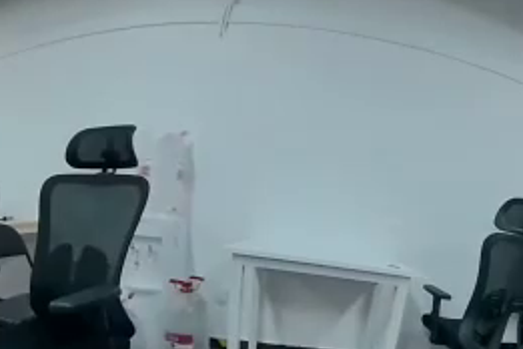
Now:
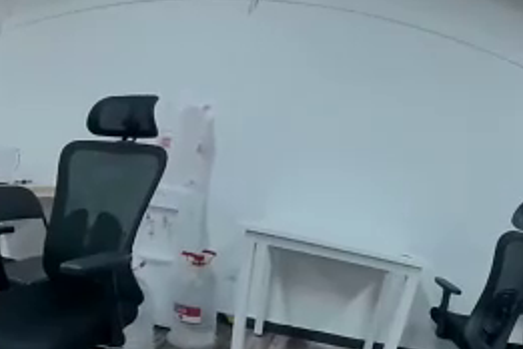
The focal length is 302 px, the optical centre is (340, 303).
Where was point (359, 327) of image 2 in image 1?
[353, 341]
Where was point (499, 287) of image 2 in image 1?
[488, 289]
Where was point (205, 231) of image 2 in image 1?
[190, 257]
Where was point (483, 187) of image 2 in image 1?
[463, 192]
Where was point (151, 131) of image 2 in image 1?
[130, 161]
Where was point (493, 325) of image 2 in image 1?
[486, 327]
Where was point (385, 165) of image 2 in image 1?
[365, 178]
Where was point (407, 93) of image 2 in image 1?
[381, 105]
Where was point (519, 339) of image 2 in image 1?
[513, 338]
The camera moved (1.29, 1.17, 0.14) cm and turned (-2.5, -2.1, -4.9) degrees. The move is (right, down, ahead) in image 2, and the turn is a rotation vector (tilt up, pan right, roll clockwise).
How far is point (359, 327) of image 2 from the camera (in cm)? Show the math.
Same point in image 1: (353, 341)
Lens distortion: small
With the camera's turn undone = (353, 341) rotated by (2.5, 2.1, 4.9) degrees = (361, 329)
Shift in x = 361 - 359 = 2 px, too small to triangulate
Estimated depth ≈ 195.7 cm
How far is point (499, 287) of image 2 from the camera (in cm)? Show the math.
Same point in image 1: (488, 289)
Lens distortion: too large to triangulate
Estimated depth ≈ 131.5 cm
